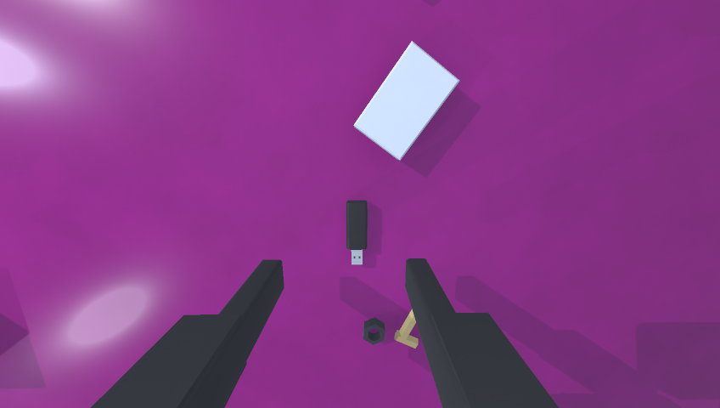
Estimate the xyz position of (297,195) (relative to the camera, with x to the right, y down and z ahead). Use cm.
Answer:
(-4.4, -0.6, 18.9)

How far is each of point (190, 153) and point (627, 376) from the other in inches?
15.20

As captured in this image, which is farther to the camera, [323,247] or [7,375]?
[7,375]

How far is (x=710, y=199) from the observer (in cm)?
19.0

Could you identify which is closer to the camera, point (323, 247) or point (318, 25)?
point (318, 25)

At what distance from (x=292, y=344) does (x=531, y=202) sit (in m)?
0.213

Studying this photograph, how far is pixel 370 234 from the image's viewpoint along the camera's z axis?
19.6 cm

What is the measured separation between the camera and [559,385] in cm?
22.4

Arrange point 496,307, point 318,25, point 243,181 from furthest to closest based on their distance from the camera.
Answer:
point 496,307, point 243,181, point 318,25

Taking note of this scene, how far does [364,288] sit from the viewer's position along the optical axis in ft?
0.672

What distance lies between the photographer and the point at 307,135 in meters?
0.180

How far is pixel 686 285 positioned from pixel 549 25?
22.2cm

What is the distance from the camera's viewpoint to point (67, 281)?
0.203 meters

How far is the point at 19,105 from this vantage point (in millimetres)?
176

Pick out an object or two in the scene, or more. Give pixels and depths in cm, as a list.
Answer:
- plug [357, 229]: 18.4 cm
- block [406, 101]: 15.9 cm
- hex key [406, 331]: 20.4 cm
- nut [374, 336]: 21.0 cm

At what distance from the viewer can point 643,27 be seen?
6.57 inches

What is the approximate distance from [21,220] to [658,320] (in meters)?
0.489

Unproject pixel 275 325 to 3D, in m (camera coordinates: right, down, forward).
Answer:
(-0.067, 0.097, 0.212)
